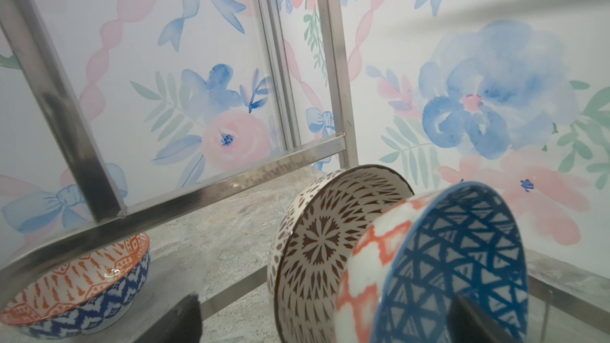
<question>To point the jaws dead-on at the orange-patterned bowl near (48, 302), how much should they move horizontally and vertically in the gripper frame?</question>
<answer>left: 27.7cm, down: 15.5cm</answer>
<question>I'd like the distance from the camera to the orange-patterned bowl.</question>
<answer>about 26.9cm</answer>
